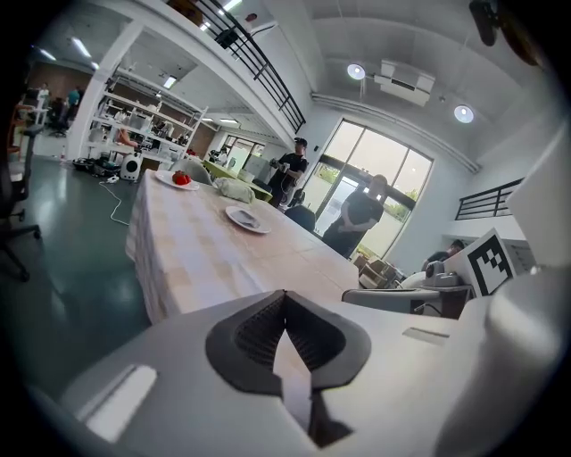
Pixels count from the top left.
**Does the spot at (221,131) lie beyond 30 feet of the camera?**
No

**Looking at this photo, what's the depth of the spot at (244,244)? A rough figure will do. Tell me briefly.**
Close to 1 foot.

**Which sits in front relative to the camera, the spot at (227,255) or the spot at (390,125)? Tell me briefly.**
the spot at (227,255)

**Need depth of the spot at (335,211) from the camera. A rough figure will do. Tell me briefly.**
13 feet or so.

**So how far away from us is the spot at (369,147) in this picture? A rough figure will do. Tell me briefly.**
Somewhere near 12 feet.

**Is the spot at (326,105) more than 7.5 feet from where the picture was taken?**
Yes

